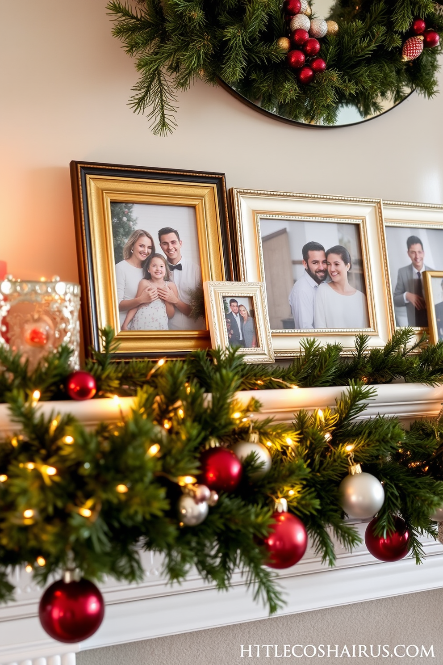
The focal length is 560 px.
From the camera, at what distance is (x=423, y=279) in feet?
3.72

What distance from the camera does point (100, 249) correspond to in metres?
0.91

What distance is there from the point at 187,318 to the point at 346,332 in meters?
0.31

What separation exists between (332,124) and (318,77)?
0.11 meters

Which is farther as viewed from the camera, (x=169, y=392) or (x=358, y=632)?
(x=358, y=632)

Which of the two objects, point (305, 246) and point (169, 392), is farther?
point (305, 246)

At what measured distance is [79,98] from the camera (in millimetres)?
988

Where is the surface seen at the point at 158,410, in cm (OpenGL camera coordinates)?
(-8, -10, -72)

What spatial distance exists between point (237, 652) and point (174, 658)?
12 cm

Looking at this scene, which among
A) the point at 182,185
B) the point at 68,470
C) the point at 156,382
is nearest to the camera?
the point at 68,470

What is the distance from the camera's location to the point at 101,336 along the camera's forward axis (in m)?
0.81

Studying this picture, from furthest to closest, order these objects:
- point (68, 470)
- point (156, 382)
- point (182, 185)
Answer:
point (182, 185) → point (156, 382) → point (68, 470)

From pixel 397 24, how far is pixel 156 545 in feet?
3.34

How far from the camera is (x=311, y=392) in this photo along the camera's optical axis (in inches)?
32.9

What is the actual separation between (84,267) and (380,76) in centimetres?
69

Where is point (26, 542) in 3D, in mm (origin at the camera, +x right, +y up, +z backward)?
(-203, -218, -581)

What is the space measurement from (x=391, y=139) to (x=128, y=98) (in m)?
0.57

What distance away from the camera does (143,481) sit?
58 cm

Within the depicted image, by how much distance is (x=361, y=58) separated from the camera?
1.07 meters

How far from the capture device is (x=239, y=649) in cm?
99

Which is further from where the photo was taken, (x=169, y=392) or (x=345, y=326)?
(x=345, y=326)

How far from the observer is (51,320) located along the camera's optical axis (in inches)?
30.1

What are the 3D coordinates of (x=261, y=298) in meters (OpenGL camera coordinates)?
(0.07, 0.06, -0.97)
